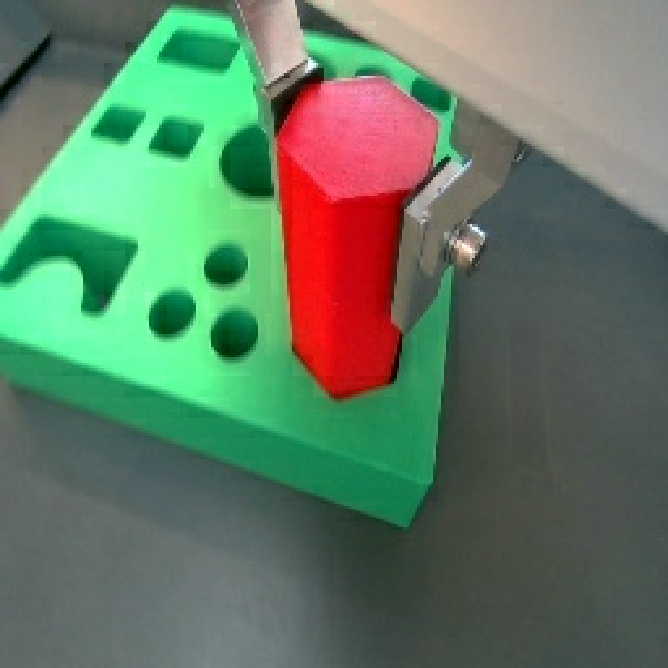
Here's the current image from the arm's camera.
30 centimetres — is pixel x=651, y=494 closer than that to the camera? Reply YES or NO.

YES

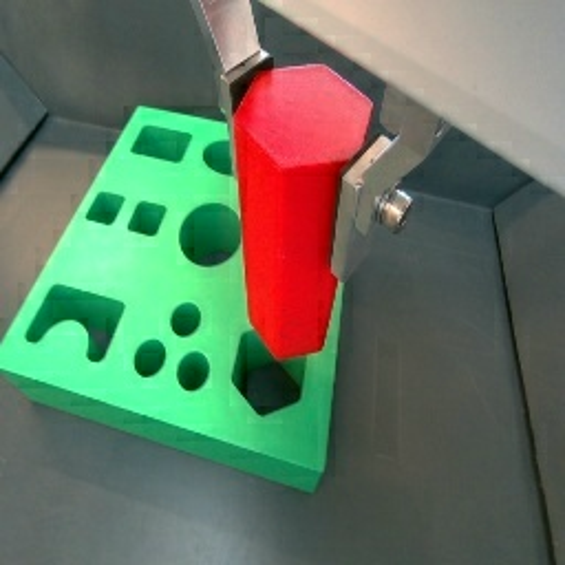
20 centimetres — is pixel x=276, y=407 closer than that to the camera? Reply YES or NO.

NO

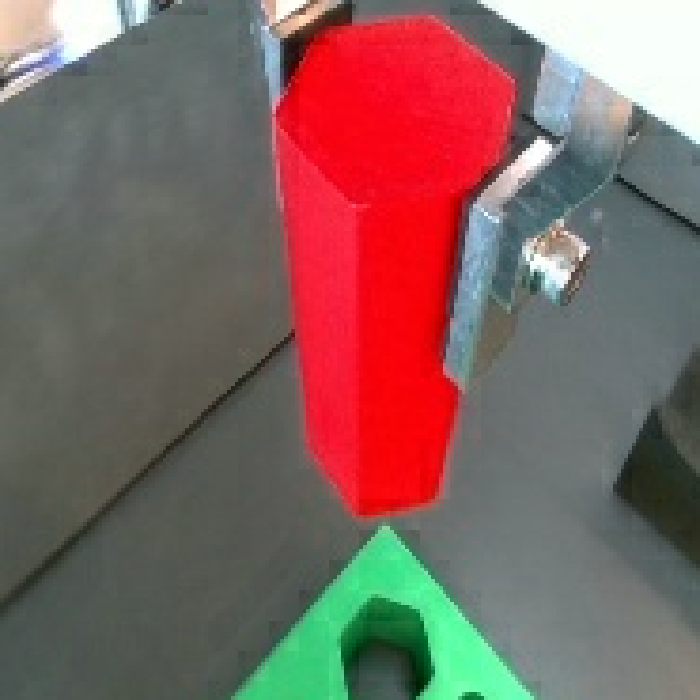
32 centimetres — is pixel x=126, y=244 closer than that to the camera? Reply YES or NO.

NO

